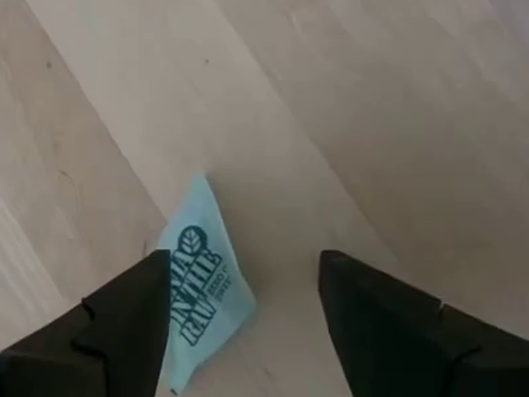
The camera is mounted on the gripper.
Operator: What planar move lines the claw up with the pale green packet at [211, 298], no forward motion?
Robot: left by 0.008 meters, then down by 0.011 meters
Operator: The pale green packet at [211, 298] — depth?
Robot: 0.113 meters
